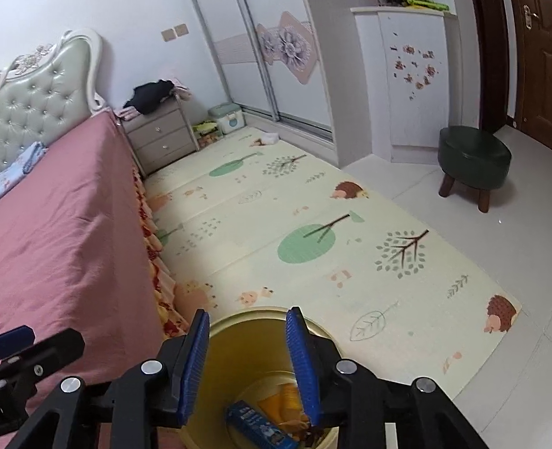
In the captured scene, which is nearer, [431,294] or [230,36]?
[431,294]

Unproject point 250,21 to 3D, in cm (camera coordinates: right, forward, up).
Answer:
(-9.8, 118.5, 111.2)

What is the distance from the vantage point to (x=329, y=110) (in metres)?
1.114

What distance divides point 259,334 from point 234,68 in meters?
1.765

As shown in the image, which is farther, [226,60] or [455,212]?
[226,60]

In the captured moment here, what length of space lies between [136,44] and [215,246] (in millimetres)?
1637

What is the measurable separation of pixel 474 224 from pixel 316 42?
2.973 feet

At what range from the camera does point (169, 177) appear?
1.548 metres

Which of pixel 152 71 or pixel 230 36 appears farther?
pixel 152 71

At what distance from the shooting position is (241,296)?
80.8 cm

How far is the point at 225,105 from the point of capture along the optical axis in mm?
1940

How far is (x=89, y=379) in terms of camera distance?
0.591 feet

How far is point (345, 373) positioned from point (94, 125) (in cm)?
155.4

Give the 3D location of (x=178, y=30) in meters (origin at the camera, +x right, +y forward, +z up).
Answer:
(-0.664, 1.552, 1.457)

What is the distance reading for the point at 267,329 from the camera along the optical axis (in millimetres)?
463

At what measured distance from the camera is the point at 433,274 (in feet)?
2.364

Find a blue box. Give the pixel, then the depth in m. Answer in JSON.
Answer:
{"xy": [263, 434], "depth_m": 0.441}

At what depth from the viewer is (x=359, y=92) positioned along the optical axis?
1085 mm
